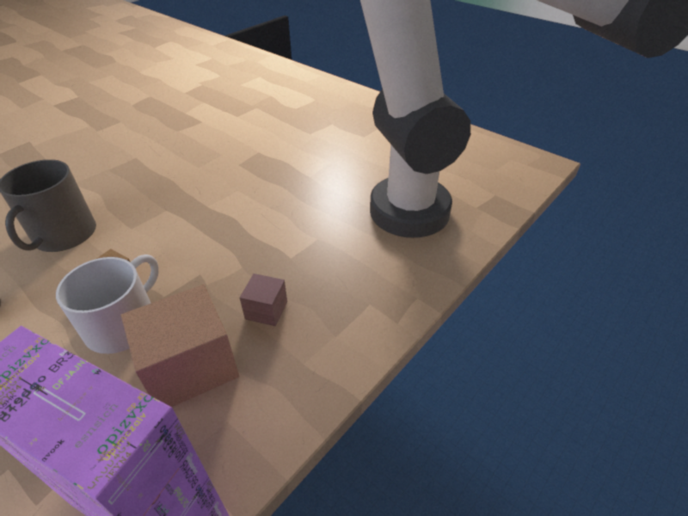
How far back from the lens is the mug at x=46, y=210 (centimetres)? Number only.
64.7
How far back from the lens is the surface at x=183, y=477 (centimetres)? Number only.
32.9
How far back from the lens is the block at x=264, y=299 (centimetres)? Number only.
56.7
How far back from the lens is the surface at x=177, y=463 (centimetres)? Number only.
31.5
How far back from the lens is the box at x=180, y=347 (centimetres)? Number only.
47.1
How far back from the lens is the surface at x=119, y=420 (centimetres)? Number only.
28.2
Could you work out the distance between the block at x=264, y=299 and the box at x=180, y=347 (centimetres)? Number only.
12.5
